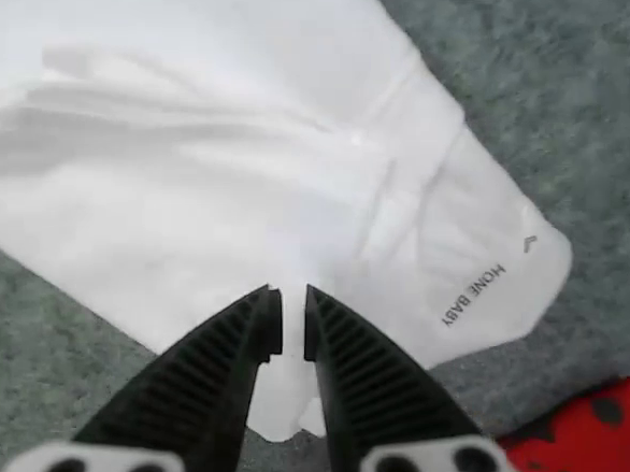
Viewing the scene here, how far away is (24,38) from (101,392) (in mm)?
121

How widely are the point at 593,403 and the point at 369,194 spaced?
12.3 cm

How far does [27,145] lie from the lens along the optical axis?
5.49 inches

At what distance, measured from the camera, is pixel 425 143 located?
0.14 metres

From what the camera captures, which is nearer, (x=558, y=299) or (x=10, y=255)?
(x=10, y=255)

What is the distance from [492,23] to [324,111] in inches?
2.05

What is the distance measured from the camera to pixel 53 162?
5.60 inches

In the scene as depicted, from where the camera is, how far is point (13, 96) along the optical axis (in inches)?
5.30

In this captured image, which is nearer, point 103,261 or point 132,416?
point 132,416

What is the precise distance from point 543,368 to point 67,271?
0.563 ft

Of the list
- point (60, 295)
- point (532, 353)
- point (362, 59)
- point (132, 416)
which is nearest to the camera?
point (132, 416)

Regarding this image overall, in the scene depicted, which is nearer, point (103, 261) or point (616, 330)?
point (103, 261)

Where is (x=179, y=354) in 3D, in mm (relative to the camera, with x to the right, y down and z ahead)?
(-29, 25, 102)

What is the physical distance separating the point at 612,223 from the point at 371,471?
13.3cm

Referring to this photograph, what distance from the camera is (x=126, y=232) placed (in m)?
0.15

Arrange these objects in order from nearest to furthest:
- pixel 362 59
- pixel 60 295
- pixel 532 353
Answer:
1. pixel 362 59
2. pixel 60 295
3. pixel 532 353

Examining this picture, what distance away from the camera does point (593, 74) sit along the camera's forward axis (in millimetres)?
144

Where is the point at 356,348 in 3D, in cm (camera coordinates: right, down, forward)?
(0.9, 2.5, 10.7)

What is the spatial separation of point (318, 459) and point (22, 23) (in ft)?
0.59

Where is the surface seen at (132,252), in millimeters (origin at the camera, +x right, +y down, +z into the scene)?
(-57, 5, 153)

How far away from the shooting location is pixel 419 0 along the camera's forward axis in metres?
0.13

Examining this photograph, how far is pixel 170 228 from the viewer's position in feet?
0.49

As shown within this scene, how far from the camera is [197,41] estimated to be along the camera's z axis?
13.3cm
